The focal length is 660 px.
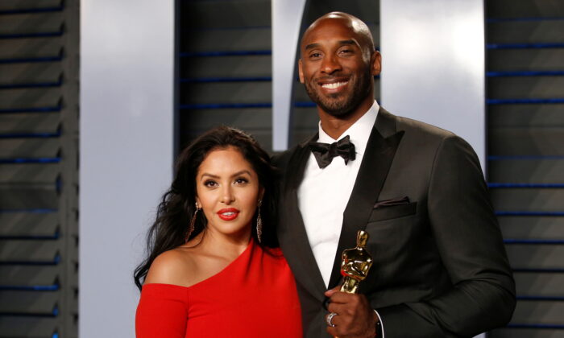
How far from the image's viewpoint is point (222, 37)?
3.63 meters

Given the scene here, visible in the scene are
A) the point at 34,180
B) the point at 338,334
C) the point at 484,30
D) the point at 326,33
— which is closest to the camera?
the point at 338,334

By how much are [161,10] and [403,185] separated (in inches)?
71.5

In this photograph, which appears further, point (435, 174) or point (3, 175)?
point (3, 175)

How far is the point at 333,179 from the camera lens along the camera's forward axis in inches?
87.3

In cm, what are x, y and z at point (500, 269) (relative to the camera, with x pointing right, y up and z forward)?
(65, -30, 198)

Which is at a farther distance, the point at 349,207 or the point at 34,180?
the point at 34,180

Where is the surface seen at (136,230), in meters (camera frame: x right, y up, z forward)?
(-0.73, -0.31, 3.34)

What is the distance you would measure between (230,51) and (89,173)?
990 mm

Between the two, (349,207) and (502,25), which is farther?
(502,25)

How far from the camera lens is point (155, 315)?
2125mm

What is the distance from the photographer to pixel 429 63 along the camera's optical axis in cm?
309

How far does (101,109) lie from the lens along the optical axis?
3387mm

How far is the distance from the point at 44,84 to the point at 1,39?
391 millimetres

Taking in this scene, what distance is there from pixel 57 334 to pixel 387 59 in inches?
93.0

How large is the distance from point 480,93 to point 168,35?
1536mm

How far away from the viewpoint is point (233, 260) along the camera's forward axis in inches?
91.4

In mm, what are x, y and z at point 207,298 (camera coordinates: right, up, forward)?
(-246, -426, 2188)

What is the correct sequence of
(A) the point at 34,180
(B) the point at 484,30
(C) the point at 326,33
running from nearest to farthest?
(C) the point at 326,33, (B) the point at 484,30, (A) the point at 34,180

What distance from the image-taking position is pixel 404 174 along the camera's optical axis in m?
2.07

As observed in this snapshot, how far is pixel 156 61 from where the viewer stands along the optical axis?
333cm

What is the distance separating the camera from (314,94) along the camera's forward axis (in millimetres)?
2172

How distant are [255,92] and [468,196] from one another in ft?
5.96
